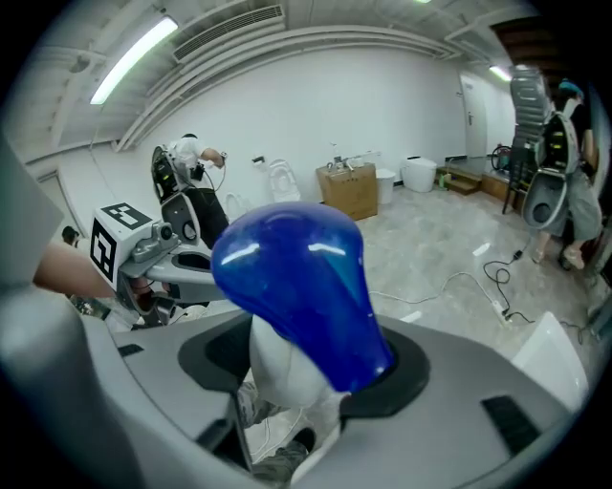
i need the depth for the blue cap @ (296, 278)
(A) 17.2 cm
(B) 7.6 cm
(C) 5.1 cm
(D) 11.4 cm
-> B
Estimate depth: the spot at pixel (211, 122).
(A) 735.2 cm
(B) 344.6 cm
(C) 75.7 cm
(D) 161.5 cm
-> D
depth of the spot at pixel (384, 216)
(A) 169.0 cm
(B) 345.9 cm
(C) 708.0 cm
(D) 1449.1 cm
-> A
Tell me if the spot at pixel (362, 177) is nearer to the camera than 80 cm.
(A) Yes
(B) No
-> B
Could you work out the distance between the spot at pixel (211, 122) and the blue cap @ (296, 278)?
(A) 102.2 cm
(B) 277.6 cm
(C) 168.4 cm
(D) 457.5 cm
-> B
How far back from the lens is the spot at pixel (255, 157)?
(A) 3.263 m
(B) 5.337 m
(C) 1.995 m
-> C
